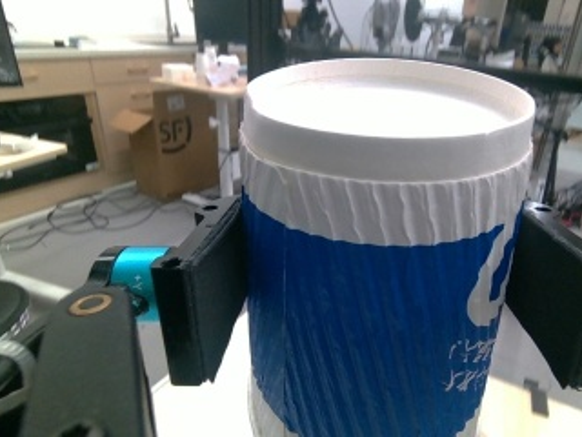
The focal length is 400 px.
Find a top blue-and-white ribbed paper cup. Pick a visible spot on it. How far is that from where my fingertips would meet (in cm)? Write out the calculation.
Where the fingertips would meet: pixel (373, 239), depth ≈ 11.2 cm
Top blue-and-white ribbed paper cup: pixel (386, 150), depth ≈ 6.2 cm
Forward = object depth - fingertip depth = 6.2 - 11.2 = -5.0 cm
Right of the fingertips ≈ -0.3 cm
Down from the fingertips ≈ -1.7 cm
Distance = sqrt(forward^2 + right^2 + down^2) = sqrt((-5.0)^2 + (-0.3)^2 + (-1.7)^2) = 5.3 cm
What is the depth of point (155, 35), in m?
2.781
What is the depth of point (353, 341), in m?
0.074
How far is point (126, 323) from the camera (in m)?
0.060
